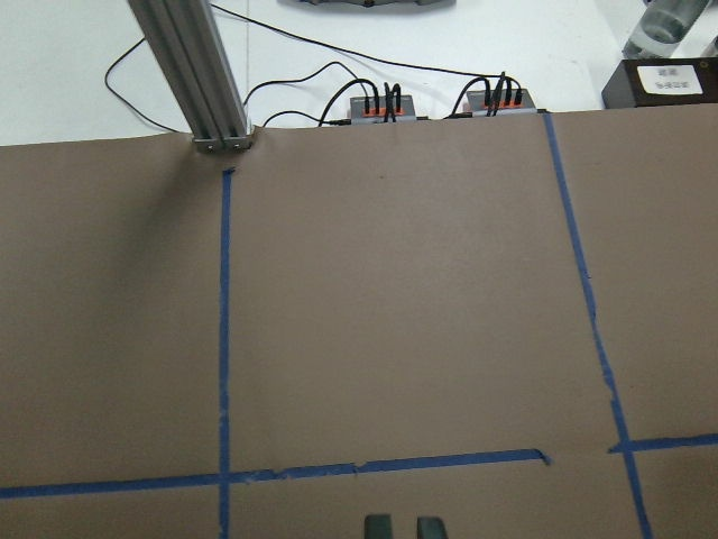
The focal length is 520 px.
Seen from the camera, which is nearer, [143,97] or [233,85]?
[233,85]

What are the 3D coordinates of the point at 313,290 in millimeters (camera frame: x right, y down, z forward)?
(-51, 25, 570)

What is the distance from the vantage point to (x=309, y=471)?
1.646ft

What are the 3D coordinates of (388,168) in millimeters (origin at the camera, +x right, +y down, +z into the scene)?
(34, -119, 626)

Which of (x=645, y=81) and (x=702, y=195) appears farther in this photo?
(x=645, y=81)

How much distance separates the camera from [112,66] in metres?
0.83

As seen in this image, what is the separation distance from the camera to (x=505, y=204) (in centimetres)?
60.8

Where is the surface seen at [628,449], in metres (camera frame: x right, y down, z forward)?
(0.263, 0.179, 0.508)

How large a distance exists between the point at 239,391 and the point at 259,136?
30.9 centimetres

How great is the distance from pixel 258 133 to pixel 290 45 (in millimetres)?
275

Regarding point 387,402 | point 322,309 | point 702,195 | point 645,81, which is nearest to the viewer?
point 387,402

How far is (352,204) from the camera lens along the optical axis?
0.61m

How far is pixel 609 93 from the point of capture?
773mm

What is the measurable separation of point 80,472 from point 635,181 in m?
0.68

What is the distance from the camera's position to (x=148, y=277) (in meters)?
0.57

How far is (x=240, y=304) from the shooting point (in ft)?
1.85

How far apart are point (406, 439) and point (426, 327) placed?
0.383 ft

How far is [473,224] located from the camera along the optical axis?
599 millimetres

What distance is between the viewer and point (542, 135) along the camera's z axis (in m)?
0.64

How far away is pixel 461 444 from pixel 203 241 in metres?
0.35

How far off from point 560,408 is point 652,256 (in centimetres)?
20.9

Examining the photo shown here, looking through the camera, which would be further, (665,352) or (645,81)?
(645,81)

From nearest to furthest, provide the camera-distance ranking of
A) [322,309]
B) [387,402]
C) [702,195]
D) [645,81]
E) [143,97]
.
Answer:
[387,402]
[322,309]
[702,195]
[645,81]
[143,97]
